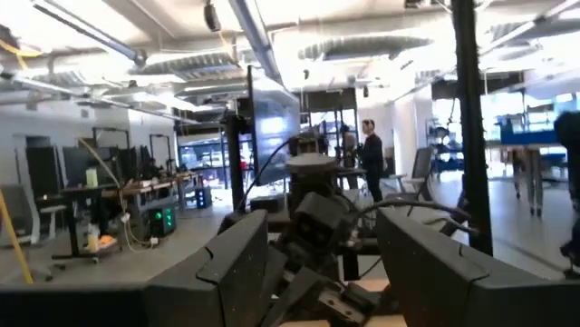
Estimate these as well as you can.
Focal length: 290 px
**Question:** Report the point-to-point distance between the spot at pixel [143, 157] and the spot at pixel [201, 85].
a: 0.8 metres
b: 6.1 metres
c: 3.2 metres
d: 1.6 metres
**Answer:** d

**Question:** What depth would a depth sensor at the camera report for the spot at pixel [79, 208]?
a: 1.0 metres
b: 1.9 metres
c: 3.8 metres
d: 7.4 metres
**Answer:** c

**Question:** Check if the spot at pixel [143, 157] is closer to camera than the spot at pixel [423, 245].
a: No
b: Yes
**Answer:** a

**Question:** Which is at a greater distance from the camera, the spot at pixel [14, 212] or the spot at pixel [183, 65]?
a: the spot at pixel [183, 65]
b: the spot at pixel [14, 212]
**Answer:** a

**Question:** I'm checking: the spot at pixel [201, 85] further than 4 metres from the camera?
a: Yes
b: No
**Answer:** a

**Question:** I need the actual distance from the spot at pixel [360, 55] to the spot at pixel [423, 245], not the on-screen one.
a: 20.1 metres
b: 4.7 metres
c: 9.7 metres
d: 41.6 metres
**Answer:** b

